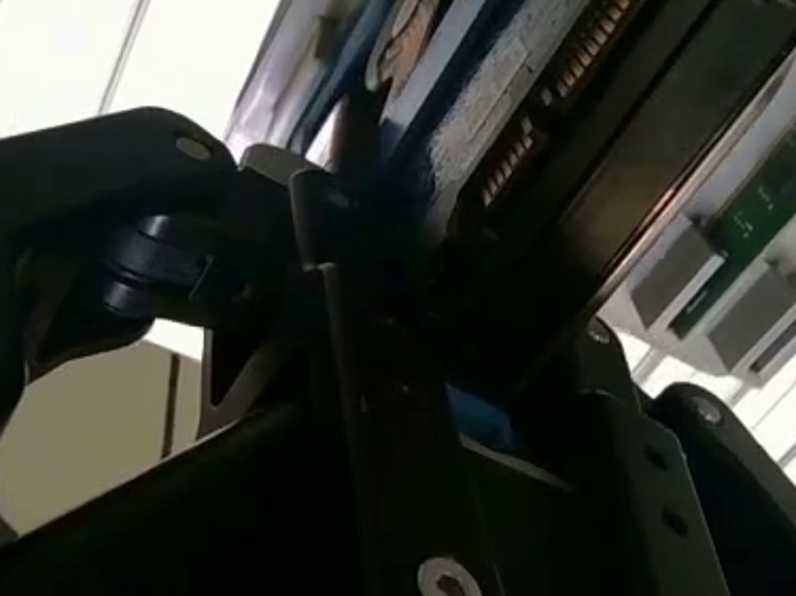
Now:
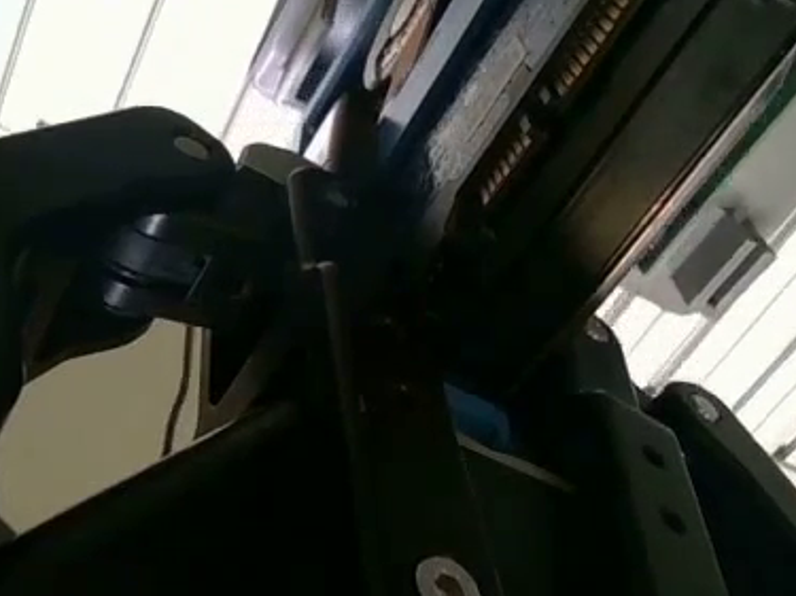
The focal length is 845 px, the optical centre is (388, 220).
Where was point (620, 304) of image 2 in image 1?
[652, 360]
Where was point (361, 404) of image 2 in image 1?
on the gripper
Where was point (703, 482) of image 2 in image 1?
on the gripper
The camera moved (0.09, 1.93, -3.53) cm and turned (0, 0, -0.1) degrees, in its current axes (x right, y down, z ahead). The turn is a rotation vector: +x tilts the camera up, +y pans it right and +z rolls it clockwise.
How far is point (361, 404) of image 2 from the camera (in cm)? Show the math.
Same point in image 1: it moves with the camera, so can't triangulate
Depth by eye ≈ 8.1 cm
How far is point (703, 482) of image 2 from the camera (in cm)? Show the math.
Same point in image 1: it moves with the camera, so can't triangulate
Depth by eye ≈ 10.9 cm
